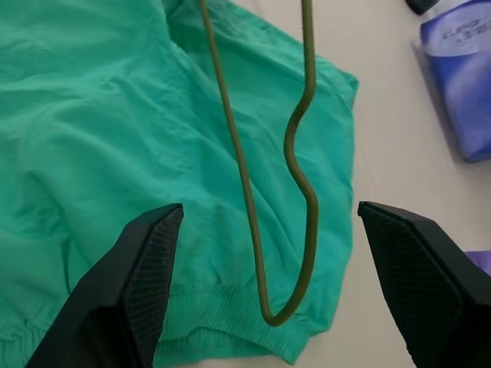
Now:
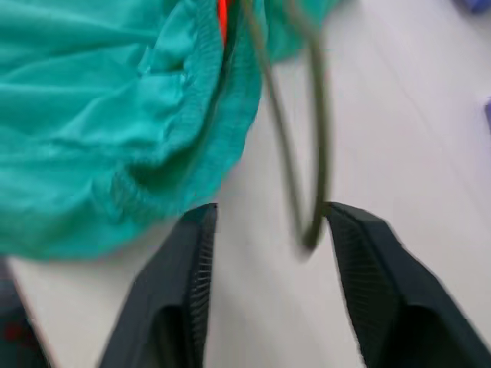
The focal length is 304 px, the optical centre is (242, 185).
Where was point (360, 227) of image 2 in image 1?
on the gripper
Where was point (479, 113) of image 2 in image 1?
hidden
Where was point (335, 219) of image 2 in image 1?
on the gripper
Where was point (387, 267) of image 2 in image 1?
on the gripper
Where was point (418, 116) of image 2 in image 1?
hidden
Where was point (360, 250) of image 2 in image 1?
on the gripper
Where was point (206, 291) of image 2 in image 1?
on the gripper
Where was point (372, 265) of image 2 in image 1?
on the gripper
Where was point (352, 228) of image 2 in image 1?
on the gripper
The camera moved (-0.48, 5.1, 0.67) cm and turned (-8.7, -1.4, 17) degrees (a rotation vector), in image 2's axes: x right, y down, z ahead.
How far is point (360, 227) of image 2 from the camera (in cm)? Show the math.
Match in image 1: it moves with the camera, so can't triangulate
Depth by eye ≈ 7.5 cm
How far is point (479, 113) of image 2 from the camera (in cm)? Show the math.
Match in image 1: hidden, so can't triangulate
Depth by eye ≈ 37.9 cm
